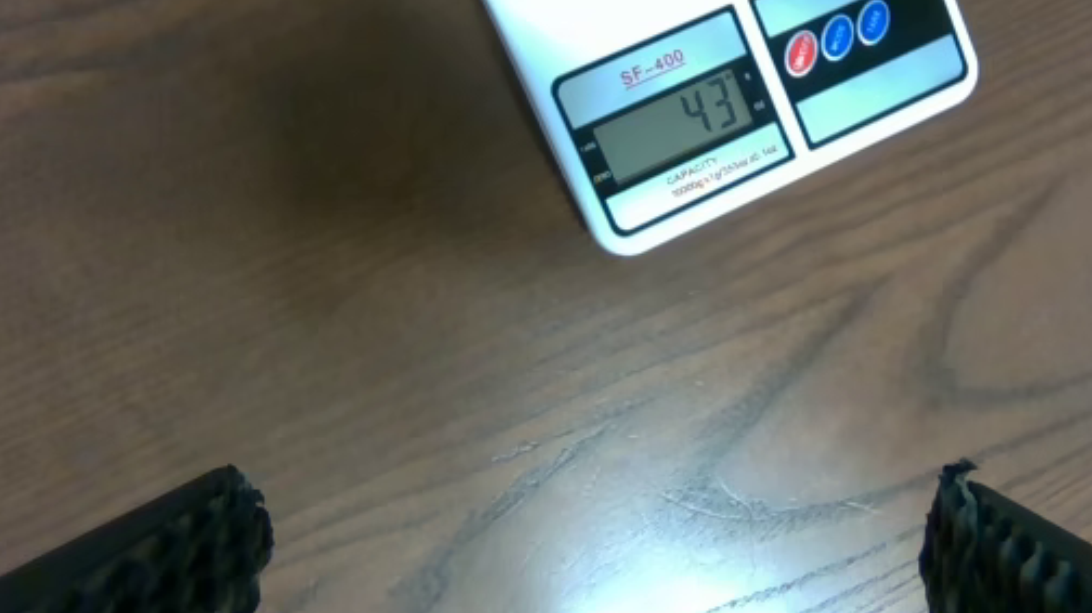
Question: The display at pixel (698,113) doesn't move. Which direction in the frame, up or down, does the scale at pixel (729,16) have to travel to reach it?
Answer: down

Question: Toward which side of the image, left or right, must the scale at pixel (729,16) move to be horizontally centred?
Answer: left

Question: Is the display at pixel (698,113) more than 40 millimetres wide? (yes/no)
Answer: No.

